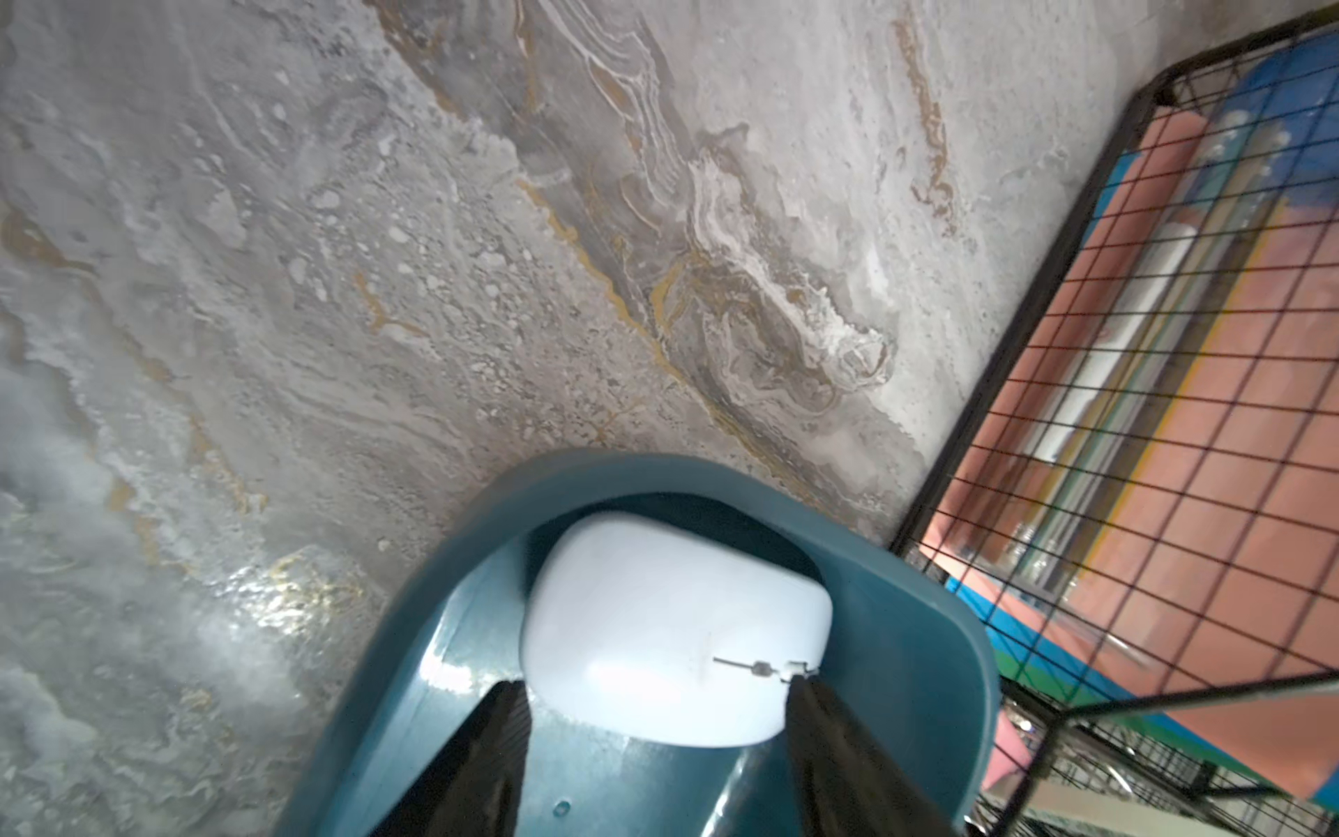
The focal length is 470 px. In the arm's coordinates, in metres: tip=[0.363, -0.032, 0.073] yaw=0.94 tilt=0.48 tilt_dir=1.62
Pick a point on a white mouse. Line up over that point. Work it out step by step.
White mouse: pixel (674, 638)
Spot straight below the gripper: (608, 602)
Gap right in the picture: about 0.018 m
Gap up in the picture: about -0.013 m
Picture right, in the arm's axes = (cos(yaw), sin(yaw)) = (cos(0.94), sin(0.94)) = (0.590, 0.808)
Picture up, in the arm's axes = (-sin(yaw), cos(yaw)) = (-0.808, 0.590)
Move = gap right * picture right + gap up * picture up = 0.018 * (0.590, 0.808) + (-0.013) * (-0.808, 0.590) = (0.021, 0.007) m
Goal = tip + move = (0.363, -0.032) + (0.021, 0.007) = (0.384, -0.025) m
Distance to move = sqrt(0.021^2 + 0.007^2) = 0.022 m
Already lined up (within 0.02 m)? 0.022 >= 0.02, so no
